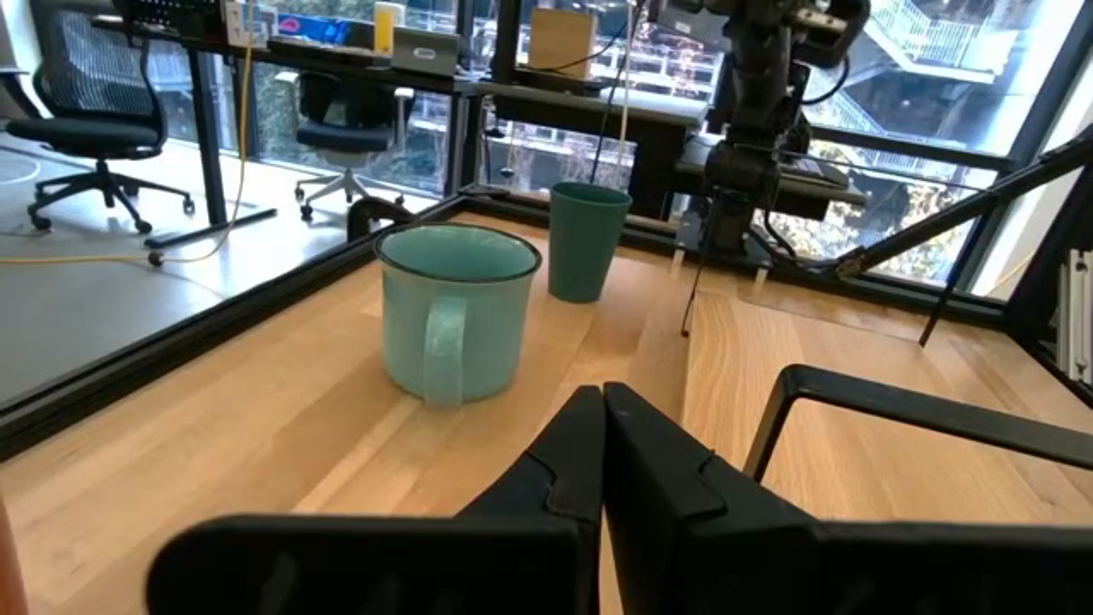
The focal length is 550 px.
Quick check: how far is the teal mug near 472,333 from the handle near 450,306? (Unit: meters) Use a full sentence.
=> The vector from the teal mug near 472,333 to the handle near 450,306 has a length of 0.027 meters.
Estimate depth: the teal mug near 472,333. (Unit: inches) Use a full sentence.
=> From where the picture was taken, the teal mug near 472,333 is about 13.8 inches away.
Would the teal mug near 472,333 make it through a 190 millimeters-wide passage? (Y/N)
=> Y
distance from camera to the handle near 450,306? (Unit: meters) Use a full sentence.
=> The distance from the camera to the handle near 450,306 is 0.332 meters.
